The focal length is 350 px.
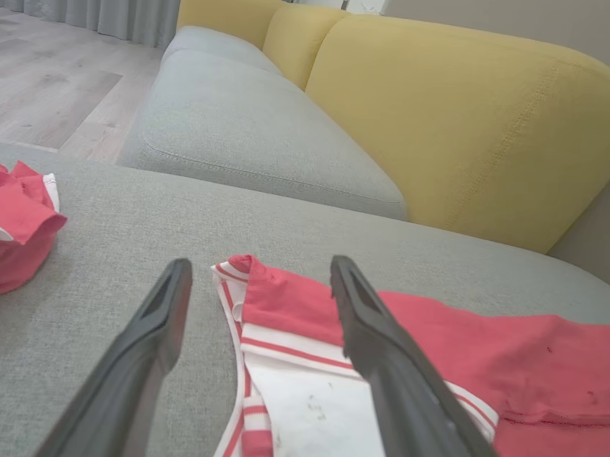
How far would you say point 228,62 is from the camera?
1.280 meters

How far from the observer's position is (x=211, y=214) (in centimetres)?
34.3

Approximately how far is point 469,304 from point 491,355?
115 mm

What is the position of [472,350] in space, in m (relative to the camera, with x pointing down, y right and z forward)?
(0.085, 0.116, 0.256)

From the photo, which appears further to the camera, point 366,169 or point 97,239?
point 366,169

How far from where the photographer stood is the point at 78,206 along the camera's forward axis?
0.911ft

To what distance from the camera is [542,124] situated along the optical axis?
63.5 cm

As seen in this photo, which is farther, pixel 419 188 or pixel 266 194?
pixel 419 188

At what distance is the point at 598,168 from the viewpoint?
0.705 metres

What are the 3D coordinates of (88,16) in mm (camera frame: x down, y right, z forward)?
(-1917, -1937, 2923)

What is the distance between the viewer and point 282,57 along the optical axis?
198.2 cm

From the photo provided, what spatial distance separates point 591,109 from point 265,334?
0.709 meters

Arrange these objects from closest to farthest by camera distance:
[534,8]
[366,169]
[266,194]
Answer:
[266,194], [366,169], [534,8]

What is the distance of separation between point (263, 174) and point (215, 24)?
7.853 ft

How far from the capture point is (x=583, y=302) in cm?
49.4

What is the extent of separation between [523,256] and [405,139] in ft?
1.287

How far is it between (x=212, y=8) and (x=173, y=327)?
2.903 meters

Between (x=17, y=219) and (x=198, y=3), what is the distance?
278.0cm

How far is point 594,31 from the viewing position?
2.808ft

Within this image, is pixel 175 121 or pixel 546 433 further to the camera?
pixel 175 121

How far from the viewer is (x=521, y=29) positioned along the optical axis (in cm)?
103.5

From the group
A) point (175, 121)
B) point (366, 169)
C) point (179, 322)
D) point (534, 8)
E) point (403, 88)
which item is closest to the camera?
point (179, 322)

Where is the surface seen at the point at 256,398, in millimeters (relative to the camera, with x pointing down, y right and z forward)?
(89, -25, 179)
